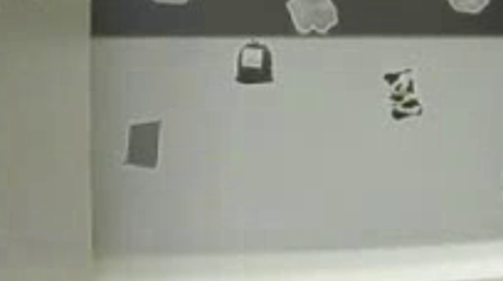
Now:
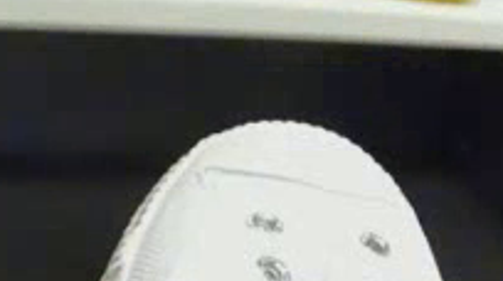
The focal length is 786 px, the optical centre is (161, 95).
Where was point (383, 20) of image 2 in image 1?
out of view
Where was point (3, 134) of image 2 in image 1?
out of view
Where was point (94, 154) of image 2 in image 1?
out of view
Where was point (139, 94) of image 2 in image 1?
out of view
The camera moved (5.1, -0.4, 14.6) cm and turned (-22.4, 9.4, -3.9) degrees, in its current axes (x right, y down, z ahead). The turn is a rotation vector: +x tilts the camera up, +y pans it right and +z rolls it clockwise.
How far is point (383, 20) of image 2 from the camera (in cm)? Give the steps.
Match in image 1: out of view, so can't triangulate
Estimated depth ≈ 33.6 cm
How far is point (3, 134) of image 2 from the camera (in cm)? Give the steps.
Match in image 1: out of view, so can't triangulate
Estimated depth ≈ 59.3 cm
